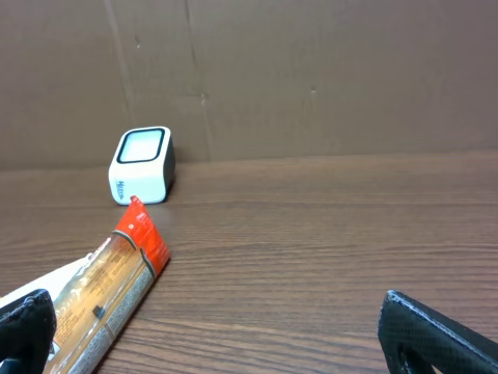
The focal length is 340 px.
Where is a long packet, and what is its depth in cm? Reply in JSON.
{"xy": [104, 292], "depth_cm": 30.3}
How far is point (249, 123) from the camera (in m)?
0.618
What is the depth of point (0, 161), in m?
0.794
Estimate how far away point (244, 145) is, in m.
0.640
